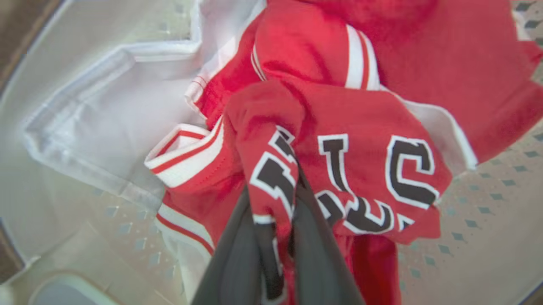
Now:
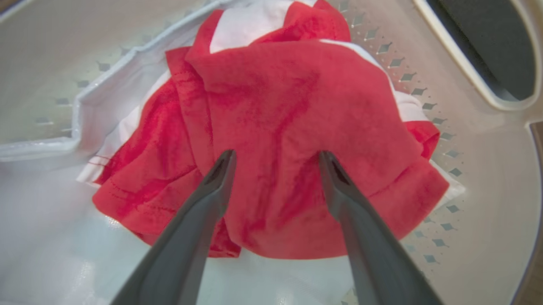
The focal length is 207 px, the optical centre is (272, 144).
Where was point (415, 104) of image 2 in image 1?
[518, 23]
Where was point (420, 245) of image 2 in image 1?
[498, 173]
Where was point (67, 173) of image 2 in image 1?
[179, 85]
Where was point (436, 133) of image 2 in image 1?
[539, 52]
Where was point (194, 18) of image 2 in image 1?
out of view
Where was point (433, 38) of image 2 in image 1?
out of view
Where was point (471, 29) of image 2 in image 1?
out of view
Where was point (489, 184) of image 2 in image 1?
out of view
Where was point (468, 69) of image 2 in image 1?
out of view
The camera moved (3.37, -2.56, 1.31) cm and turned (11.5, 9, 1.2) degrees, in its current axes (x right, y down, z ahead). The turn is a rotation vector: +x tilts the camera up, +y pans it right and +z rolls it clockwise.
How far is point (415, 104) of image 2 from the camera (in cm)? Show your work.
Match in image 1: (518, 23)
Lens distortion: too large to triangulate
Depth ≈ 14.2 cm
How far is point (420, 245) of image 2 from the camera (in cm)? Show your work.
Match in image 1: (498, 173)
Lens distortion: too large to triangulate
Depth ≈ 14.8 cm
